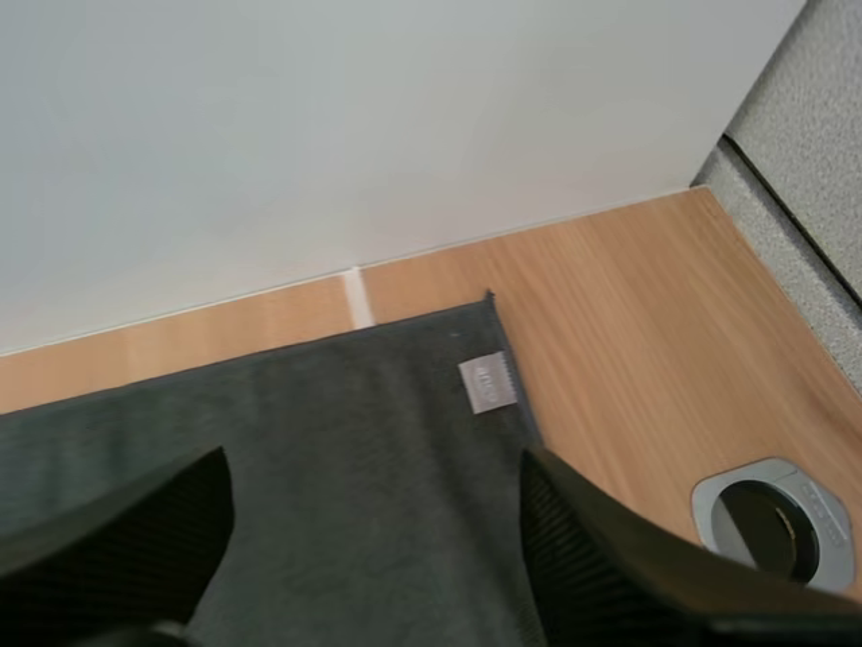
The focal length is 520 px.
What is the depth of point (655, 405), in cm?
29.0
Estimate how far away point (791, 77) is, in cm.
28.4
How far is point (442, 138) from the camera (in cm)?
25.8
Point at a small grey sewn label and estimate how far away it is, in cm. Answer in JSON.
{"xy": [486, 376], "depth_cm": 29.2}
